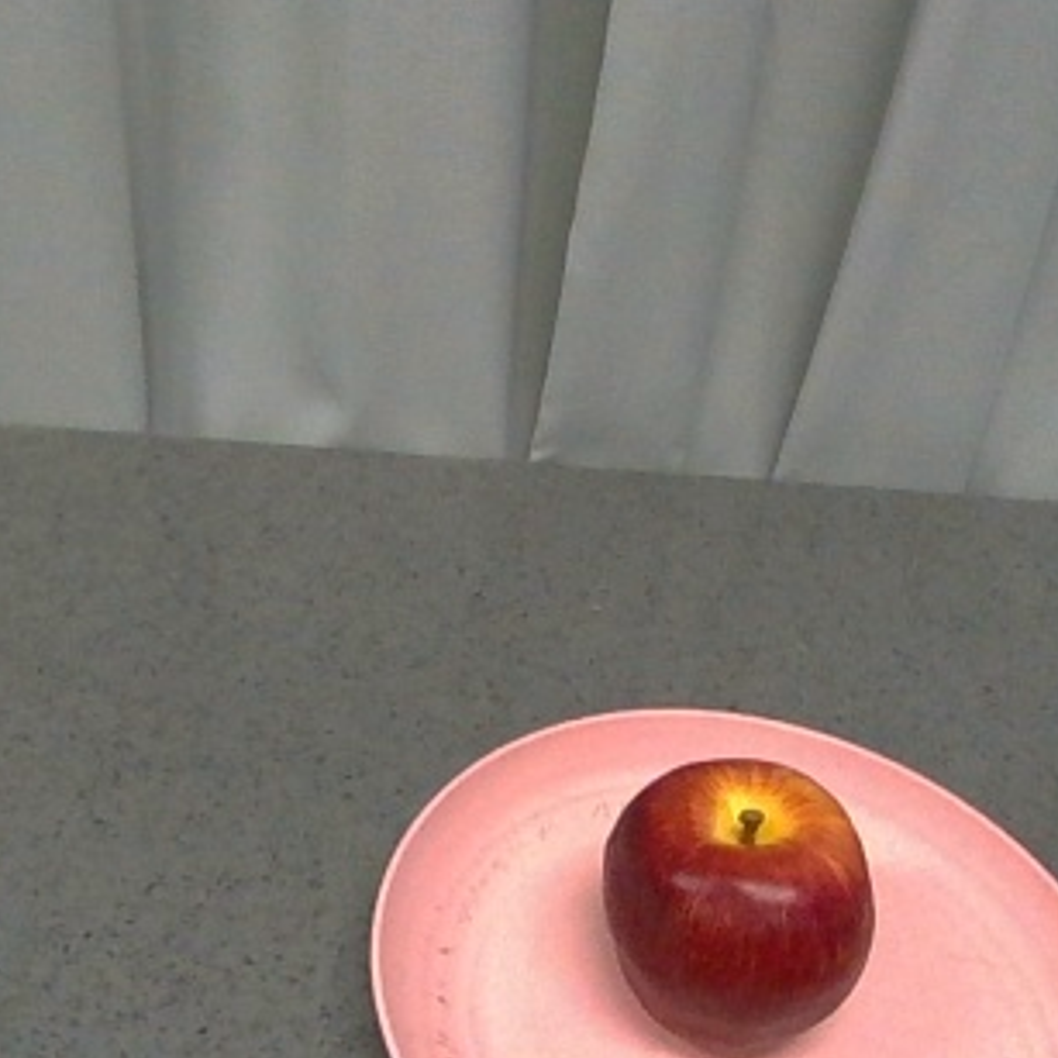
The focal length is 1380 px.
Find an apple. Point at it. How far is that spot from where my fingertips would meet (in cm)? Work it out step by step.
Where the fingertips would meet: pixel (533, 812), depth: about 10.2 cm
Apple: pixel (735, 877), depth: about 37.7 cm
Forward = object depth - fingertip depth = 37.7 - 10.2 = 27.5 cm
Right of the fingertips: about 8.4 cm
Down from the fingertips: about 6.8 cm
Total distance = sqrt(forward^2 + right^2 + down^2) = sqrt(27.5^2 + 8.4^2 + 6.8^2) = 29.5 cm
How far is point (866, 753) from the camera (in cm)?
49.2
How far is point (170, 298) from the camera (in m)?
0.695
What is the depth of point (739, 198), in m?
0.642
